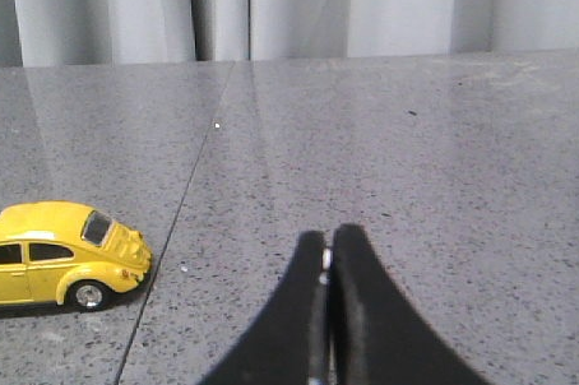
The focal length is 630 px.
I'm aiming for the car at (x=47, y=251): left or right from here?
It's left for the car at (x=47, y=251).
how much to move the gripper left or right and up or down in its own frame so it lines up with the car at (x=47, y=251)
Go 129 mm to the left and 91 mm down.
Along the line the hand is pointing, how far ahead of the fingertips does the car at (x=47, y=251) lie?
I'd say 144 mm.
